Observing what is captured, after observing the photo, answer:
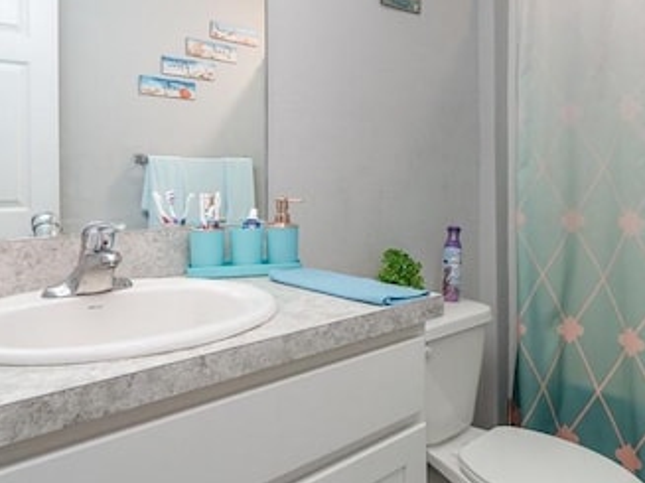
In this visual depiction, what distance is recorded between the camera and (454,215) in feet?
6.23

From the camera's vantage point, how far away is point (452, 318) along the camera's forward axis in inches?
58.7

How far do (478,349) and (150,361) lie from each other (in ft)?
3.64

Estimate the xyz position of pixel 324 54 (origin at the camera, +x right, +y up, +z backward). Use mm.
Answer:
(8, 526, -1490)

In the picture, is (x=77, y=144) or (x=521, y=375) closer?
(x=77, y=144)

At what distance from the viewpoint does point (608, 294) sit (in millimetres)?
1712

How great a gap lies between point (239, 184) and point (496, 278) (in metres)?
1.07

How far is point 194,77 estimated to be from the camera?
1.27m

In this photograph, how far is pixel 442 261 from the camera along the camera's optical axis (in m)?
1.82

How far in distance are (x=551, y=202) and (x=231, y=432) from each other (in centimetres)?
144

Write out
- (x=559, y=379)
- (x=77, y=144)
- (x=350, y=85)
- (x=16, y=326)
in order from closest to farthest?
1. (x=16, y=326)
2. (x=77, y=144)
3. (x=350, y=85)
4. (x=559, y=379)

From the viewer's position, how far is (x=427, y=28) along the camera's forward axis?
68.7 inches

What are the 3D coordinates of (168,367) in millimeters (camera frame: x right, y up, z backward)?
(-178, -144, -685)

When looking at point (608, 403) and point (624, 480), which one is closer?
point (624, 480)

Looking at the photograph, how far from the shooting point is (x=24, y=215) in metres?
1.08

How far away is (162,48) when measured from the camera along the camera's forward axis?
122 cm

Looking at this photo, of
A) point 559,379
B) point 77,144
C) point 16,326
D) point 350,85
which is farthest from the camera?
point 559,379

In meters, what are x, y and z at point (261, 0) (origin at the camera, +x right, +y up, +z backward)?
(-0.15, 0.61, -1.34)

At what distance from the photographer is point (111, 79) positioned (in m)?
1.15

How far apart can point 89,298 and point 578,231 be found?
1.46m

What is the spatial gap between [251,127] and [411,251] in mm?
685

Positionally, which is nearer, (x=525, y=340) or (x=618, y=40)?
(x=618, y=40)

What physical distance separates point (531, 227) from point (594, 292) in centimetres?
29
